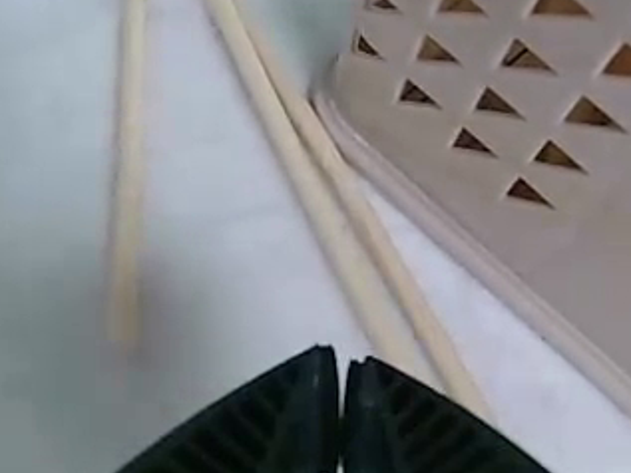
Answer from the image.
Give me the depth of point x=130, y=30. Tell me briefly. Roughly 23.7 centimetres from the viewpoint.
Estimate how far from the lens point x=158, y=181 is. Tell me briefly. Somewhere near 22.0 centimetres.
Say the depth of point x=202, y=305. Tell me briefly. Somewhere near 20.8 centimetres.
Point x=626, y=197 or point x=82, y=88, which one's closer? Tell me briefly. Going with point x=626, y=197.
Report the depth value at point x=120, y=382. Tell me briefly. Depth: 19.8 centimetres.
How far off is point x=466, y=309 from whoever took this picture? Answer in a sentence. It's about 21.9 centimetres away.
